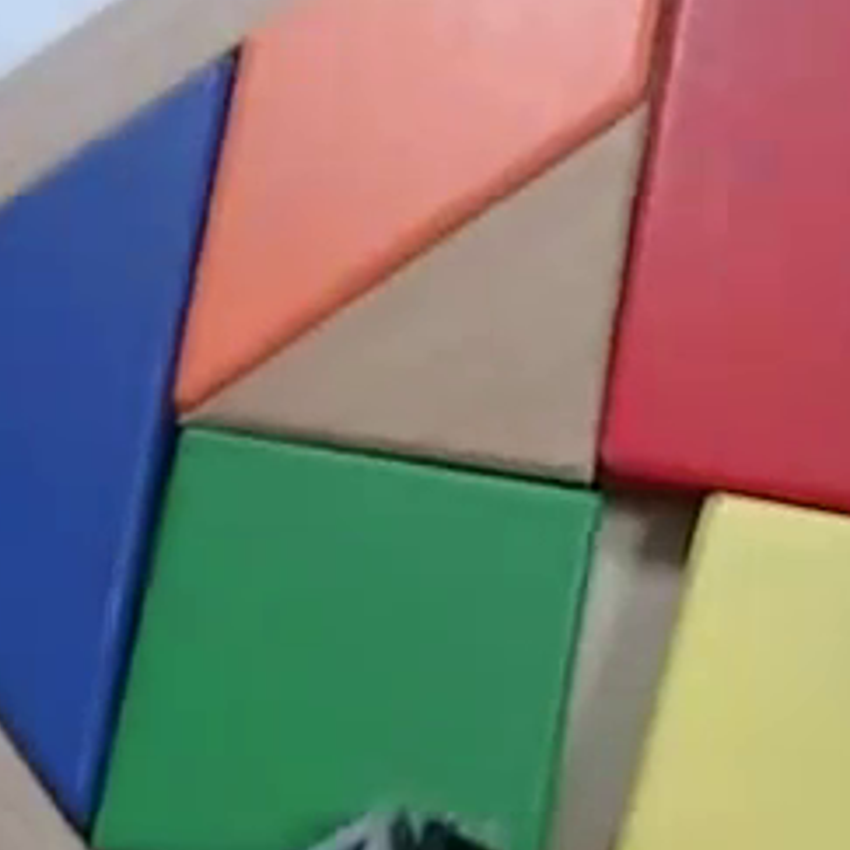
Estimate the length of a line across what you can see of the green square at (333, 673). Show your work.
True size ≈ 3.7 cm
Edges: (133, 640), (564, 711)
Size in the image = √((564 − 133)² + (711 − 640)²) = 437 px
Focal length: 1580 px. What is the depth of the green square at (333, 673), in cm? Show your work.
Distance from the camera = focal length × true size / size in the image = 1580 × 3.7 / 437 = 13.4 cm
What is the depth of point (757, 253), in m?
0.139
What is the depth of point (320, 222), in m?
0.140
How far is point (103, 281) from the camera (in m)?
0.139
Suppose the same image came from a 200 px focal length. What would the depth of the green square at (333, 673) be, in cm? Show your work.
Distance from the camera = focal length × true size / size in the image = 200 × 3.7 / 437 = 1.7 cm
